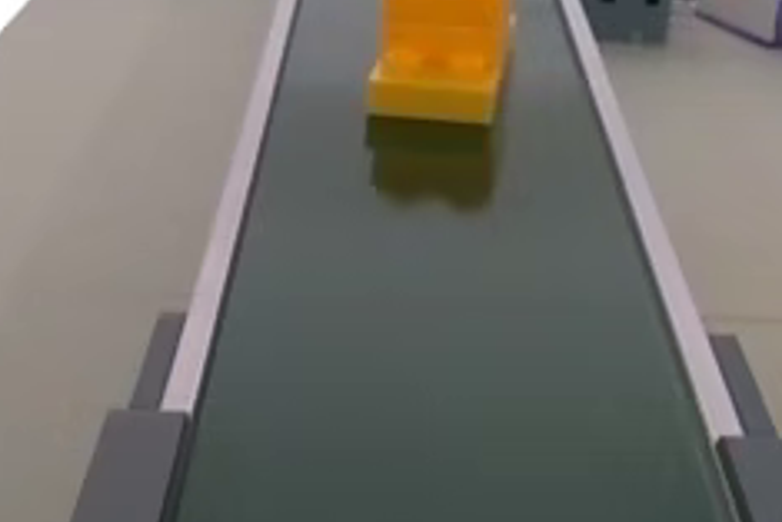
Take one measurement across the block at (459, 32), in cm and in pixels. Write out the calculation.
True size ≈ 3.0 cm
Endpoints: (383, 26), (505, 37)
Size in the image = sqrt((505 - 383)^2 + (37 - 26)^2) = 122 px
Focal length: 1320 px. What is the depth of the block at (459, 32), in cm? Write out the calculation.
Distance from the camera = focal length * true size / size in the image = 1320 * 3.0 / 122 = 32.5 cm
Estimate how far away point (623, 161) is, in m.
0.298
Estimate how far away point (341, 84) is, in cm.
34.1
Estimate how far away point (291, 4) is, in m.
0.409
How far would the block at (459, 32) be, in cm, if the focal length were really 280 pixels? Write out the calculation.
Distance from the camera = focal length * true size / size in the image = 280 * 3.0 / 122 = 6.9 cm
